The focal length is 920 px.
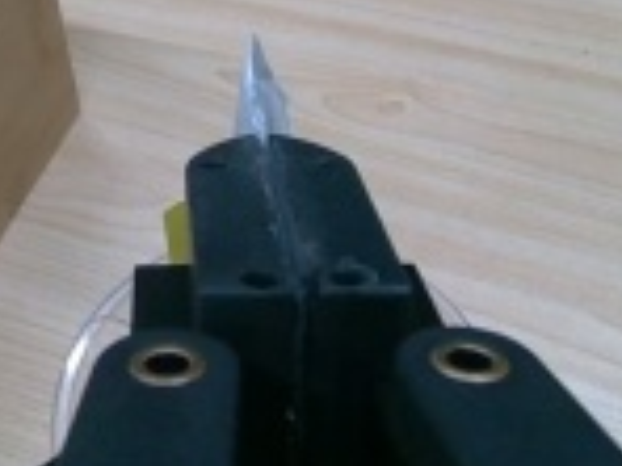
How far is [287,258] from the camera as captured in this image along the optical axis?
0.085m

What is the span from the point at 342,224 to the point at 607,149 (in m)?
0.239

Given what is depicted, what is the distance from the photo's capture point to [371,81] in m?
0.325

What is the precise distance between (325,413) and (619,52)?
0.290m

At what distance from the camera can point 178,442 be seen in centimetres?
6.2

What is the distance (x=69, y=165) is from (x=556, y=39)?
182mm

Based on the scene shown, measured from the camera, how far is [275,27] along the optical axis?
34.2cm

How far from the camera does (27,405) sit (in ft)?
0.796

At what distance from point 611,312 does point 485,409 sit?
21.5 centimetres

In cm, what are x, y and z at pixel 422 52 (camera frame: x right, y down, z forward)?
(4.0, -6.6, 33.6)

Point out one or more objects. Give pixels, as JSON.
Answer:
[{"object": "thin tea-bag sachet", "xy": [258, 94]}]

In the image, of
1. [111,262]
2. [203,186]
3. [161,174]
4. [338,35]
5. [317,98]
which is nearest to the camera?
[203,186]

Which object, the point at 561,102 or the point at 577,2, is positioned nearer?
the point at 561,102

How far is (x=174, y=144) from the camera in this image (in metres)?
0.303

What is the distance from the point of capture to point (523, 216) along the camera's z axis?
0.291 meters

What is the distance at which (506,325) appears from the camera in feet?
0.872

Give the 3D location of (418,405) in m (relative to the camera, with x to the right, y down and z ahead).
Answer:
(0.007, 0.012, 0.069)

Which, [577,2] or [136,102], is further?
[577,2]
